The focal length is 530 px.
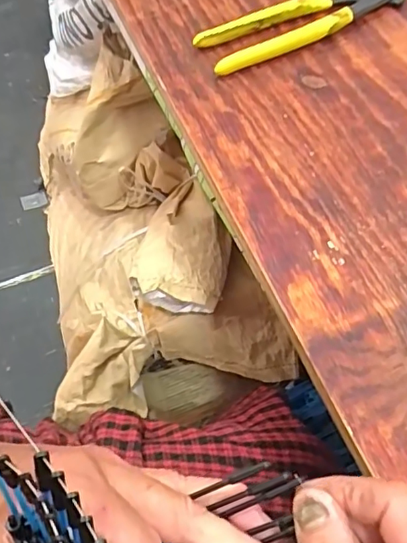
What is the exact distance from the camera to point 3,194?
1357mm

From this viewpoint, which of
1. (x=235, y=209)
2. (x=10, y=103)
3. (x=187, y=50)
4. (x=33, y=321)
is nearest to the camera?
(x=235, y=209)

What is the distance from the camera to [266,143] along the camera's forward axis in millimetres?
416

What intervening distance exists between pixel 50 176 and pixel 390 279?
1.070m

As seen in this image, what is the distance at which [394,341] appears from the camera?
334 mm

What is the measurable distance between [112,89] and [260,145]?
16.13 inches

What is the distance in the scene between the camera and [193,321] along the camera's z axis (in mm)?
712

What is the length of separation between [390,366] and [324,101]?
0.764 feet

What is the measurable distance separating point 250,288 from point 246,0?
0.333 metres

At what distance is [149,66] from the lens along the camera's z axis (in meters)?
0.473

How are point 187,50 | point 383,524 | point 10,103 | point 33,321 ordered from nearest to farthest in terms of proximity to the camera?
1. point 383,524
2. point 187,50
3. point 33,321
4. point 10,103

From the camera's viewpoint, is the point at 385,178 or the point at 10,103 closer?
the point at 385,178

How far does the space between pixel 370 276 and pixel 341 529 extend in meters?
0.189

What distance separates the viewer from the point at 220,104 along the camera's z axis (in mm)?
436

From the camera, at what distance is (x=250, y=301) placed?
2.285 feet

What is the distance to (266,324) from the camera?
70.5 cm

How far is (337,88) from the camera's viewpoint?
0.454 metres

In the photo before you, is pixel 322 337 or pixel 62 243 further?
pixel 62 243

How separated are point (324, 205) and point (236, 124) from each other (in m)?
0.099

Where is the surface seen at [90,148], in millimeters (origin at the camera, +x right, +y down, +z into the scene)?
(-172, -186, 812)

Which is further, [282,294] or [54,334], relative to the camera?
[54,334]

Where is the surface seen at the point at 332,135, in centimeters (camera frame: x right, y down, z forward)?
(10.2, -10.7, 42.4)

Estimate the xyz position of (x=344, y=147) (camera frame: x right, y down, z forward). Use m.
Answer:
(0.111, -0.097, 0.419)
